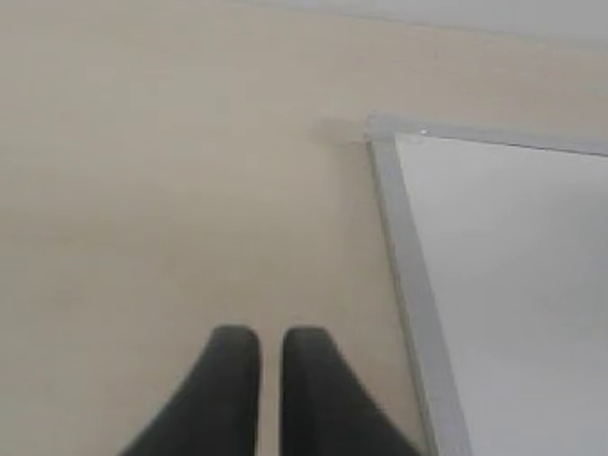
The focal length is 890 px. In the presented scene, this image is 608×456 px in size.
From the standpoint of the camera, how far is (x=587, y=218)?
0.478 m

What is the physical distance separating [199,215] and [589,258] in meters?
0.195

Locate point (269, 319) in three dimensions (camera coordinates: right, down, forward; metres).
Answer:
(-0.013, 0.036, 0.350)

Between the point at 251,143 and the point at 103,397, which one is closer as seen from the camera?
the point at 103,397

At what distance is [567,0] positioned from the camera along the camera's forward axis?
67.2cm

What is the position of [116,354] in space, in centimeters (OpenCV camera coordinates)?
(-7.6, 5.1, 36.0)

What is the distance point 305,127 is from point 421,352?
0.191 m

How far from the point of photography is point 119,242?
0.414 meters

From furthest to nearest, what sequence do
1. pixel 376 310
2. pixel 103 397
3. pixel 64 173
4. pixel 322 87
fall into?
pixel 322 87, pixel 64 173, pixel 376 310, pixel 103 397

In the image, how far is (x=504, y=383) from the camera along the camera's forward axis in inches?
14.48

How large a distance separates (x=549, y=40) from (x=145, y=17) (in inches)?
12.27

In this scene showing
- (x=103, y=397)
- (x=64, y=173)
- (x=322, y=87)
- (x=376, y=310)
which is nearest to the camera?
(x=103, y=397)

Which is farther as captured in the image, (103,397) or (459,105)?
(459,105)

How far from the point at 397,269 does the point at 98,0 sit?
1.084 feet

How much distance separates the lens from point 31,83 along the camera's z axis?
515 mm

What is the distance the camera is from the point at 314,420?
0.301ft

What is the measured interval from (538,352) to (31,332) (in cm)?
21.3

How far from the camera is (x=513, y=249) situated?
444 mm

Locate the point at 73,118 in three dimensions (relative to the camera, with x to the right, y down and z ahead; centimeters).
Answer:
(-12.9, -6.1, 49.1)

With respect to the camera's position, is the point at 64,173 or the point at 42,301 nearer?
the point at 42,301

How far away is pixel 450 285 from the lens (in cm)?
41.4

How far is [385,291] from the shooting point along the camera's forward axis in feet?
1.349

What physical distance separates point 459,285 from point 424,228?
4.5 cm
